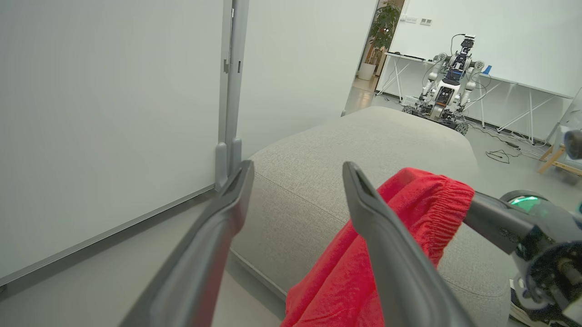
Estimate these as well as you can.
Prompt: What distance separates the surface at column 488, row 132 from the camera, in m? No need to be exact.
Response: Around 2.9m

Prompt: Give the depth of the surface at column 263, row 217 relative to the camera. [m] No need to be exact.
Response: Around 0.4m

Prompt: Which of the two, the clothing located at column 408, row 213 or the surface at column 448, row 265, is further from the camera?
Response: The surface at column 448, row 265

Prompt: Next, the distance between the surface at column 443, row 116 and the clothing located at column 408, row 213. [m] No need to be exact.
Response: Around 2.7m

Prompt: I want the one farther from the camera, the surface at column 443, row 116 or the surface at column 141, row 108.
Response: The surface at column 443, row 116

